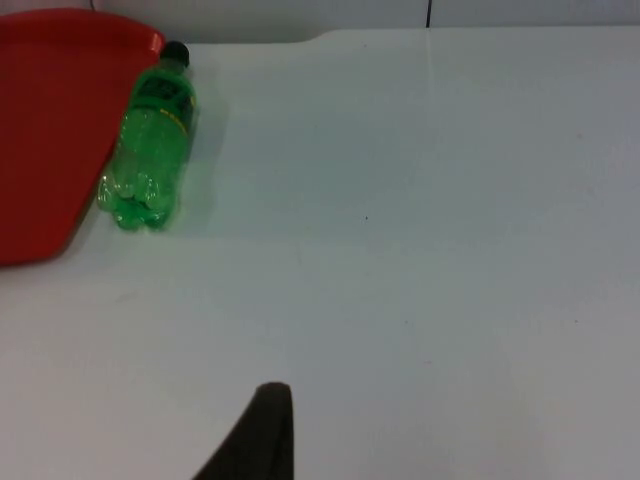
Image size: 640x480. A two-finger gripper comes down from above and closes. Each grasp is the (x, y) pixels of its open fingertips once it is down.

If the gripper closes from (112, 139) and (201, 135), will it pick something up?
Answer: Yes

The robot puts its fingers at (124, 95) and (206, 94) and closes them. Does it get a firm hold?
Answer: No

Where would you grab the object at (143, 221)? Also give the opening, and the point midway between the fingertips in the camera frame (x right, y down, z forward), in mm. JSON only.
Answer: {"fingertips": [[110, 146], [197, 146]], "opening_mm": 80, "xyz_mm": [-151, -102, 560]}

